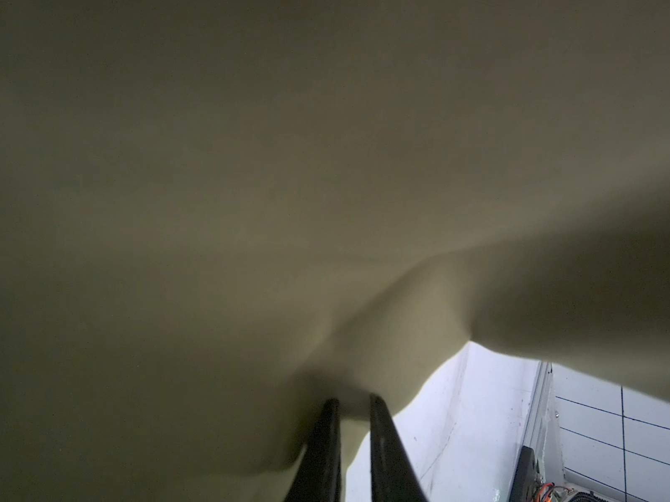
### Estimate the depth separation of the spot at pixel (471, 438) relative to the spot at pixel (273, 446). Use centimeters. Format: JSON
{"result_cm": 11.5}

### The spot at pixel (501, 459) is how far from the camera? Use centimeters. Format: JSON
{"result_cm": 24.6}

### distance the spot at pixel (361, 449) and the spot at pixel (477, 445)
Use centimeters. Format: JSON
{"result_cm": 14.9}

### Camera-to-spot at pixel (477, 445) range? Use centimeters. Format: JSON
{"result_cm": 20.7}

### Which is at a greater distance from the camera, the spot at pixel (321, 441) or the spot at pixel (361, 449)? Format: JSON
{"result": "spot at pixel (361, 449)"}

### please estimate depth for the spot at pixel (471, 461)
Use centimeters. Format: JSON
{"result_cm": 19.8}

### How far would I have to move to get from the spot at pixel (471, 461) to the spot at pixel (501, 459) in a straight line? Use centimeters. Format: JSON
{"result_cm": 7.7}

